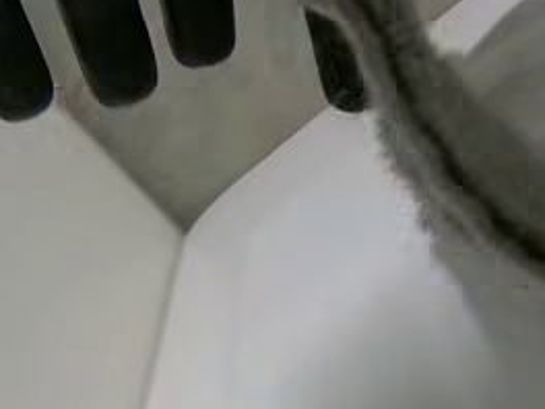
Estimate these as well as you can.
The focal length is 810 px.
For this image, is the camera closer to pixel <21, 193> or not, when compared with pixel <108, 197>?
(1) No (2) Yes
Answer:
(2) Yes
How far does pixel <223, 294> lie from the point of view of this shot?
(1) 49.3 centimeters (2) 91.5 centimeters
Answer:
(1) 49.3 centimeters
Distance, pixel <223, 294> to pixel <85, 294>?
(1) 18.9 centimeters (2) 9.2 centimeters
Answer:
(2) 9.2 centimeters
